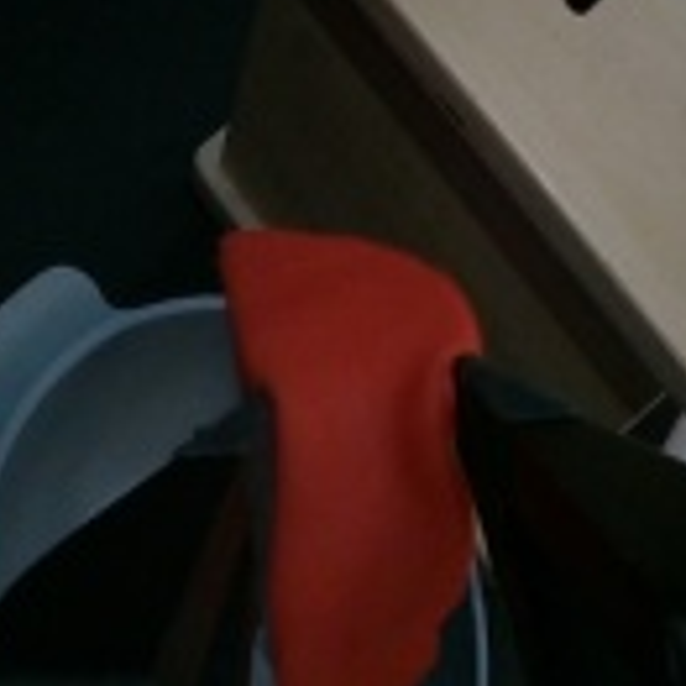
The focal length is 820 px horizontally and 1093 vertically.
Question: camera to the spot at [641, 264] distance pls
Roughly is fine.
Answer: 0.18m

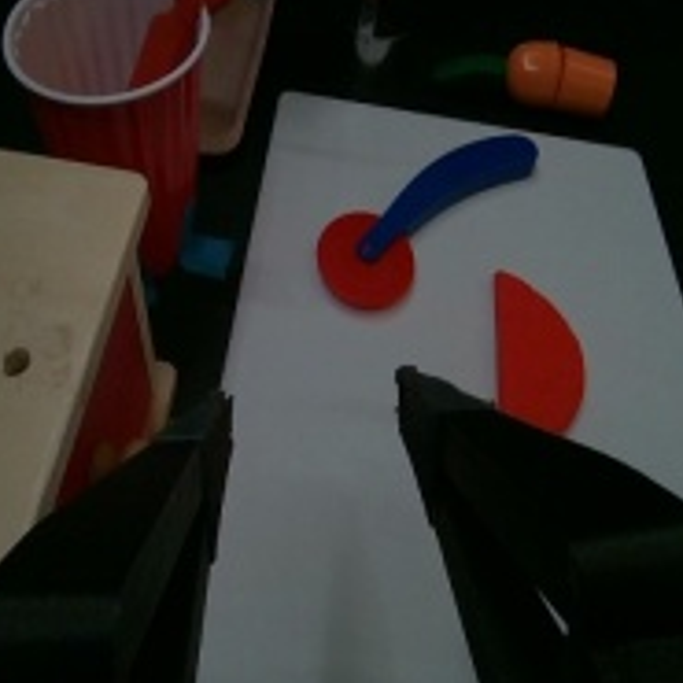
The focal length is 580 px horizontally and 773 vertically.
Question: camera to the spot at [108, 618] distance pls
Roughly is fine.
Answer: 0.07m

